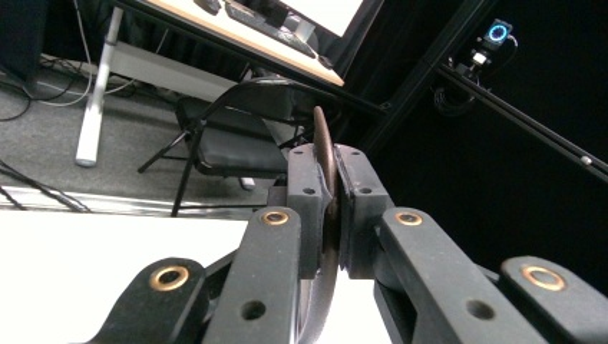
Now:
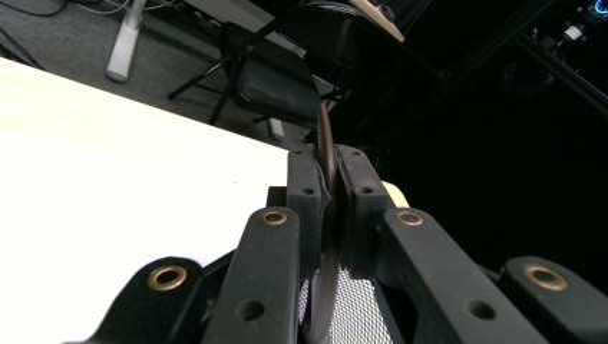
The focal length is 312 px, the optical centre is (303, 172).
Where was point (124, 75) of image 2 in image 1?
[93, 159]
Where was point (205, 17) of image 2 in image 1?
[163, 89]
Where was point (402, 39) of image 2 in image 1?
[341, 83]
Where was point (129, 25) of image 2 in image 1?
[92, 111]
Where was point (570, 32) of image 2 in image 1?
[477, 58]
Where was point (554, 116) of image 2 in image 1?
[482, 129]
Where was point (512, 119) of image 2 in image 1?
[450, 136]
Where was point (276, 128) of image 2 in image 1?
[246, 179]
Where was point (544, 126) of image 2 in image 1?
[476, 139]
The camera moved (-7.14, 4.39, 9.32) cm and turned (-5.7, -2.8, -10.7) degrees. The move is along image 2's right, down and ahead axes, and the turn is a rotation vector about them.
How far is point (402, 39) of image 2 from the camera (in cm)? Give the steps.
Same point in image 1: (341, 83)
Lens distortion: small
Without the rotation = (341, 83) rotated by (5.7, 2.8, 10.7) degrees = (378, 58)
Disparity in x = 378 - 402 = -24 px
Pixels from centre = 378 - 303 = 75 px
Depth = (focal length × move right - pixels from centre × move ahead) / disparity = (312 × (-7.14) - 75 × 9.32) / (-24) = (-2227.68 - 699) / (-24) = -2926.68 / (-24) = 121.9 cm
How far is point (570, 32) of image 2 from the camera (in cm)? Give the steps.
Same point in image 1: (477, 58)
Lens distortion: small
Without the rotation = (477, 58) rotated by (5.7, 2.8, 10.7) degrees = (527, 56)
Disparity in x = 527 - 570 = -43 px
Pixels from centre = 527 - 303 = 224 px
Depth = (focal length × move right - pixels from centre × move ahead) / disparity = (312 × (-7.14) - 224 × 9.32) / (-43) = (-2227.68 - 2087.68) / (-43) = -4315.36 / (-43) = 100.4 cm
